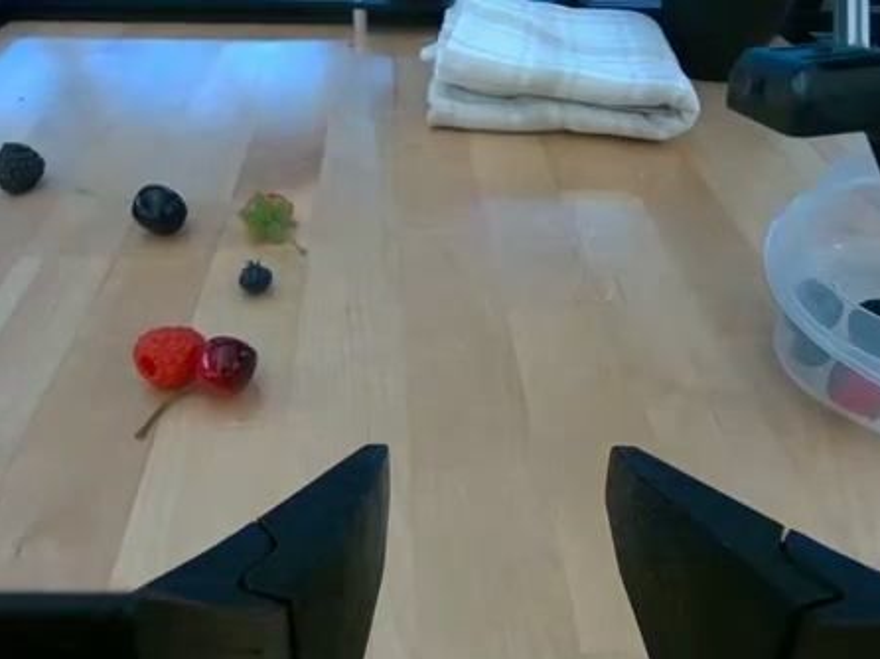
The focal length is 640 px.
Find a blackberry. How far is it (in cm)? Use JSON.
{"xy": [20, 168], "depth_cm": 34.0}
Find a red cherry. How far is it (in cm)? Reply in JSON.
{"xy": [231, 364], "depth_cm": 23.9}
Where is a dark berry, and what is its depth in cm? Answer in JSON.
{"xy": [160, 208], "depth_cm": 31.4}
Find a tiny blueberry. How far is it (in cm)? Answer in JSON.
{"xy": [259, 281], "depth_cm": 29.0}
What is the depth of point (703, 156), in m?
0.414
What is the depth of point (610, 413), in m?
0.249
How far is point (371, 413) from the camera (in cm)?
24.3
